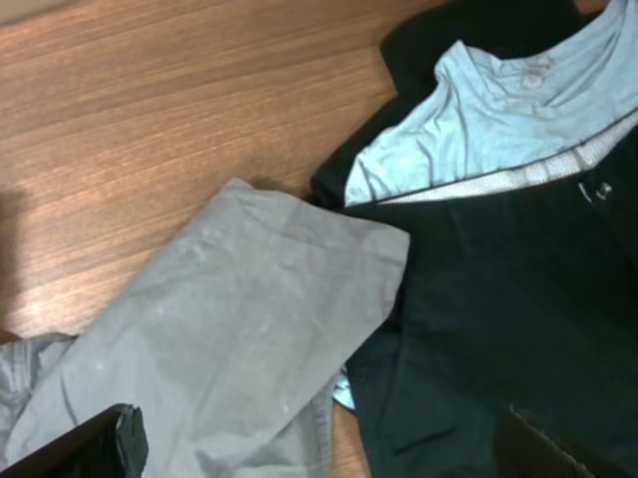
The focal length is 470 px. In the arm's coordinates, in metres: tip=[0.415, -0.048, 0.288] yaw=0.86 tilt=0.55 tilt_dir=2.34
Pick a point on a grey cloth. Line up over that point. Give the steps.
Grey cloth: pixel (223, 340)
Where the gripper would land: (300, 346)
Gap right in the image ≈ -0.057 m
Gap up in the image ≈ 0.003 m
Image right, in the arm's axes = (cos(yaw), sin(yaw)) = (cos(0.86), sin(0.86)) = (0.652, 0.758)
Image up, in the arm's axes = (-sin(yaw), cos(yaw)) = (-0.758, 0.652)
Move = gap right * image right + gap up * image up = -0.057 * (0.652, 0.758) + 0.003 * (-0.758, 0.652) = (-0.039, -0.041) m
Target = tip + move = (0.415, -0.048) + (-0.039, -0.041) = (0.376, -0.089) m
Length of the move = sqrt((-0.039)^2 + (-0.041)^2) = 0.057 m
Lined up already (within 0.02 m)? 0.057 >= 0.02, so no
